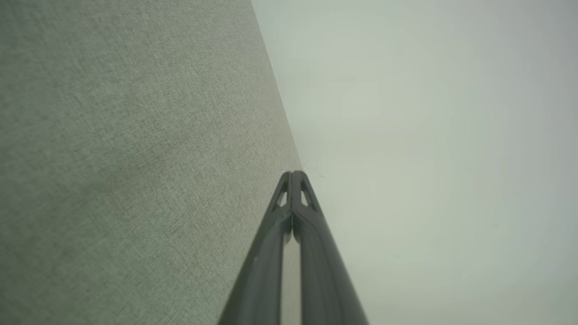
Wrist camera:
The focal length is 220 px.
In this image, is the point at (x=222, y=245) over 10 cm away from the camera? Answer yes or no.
Yes.

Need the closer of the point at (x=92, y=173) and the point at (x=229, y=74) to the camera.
The point at (x=92, y=173).

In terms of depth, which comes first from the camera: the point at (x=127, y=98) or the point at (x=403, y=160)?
The point at (x=127, y=98).

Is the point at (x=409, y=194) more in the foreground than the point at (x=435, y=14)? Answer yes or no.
No.

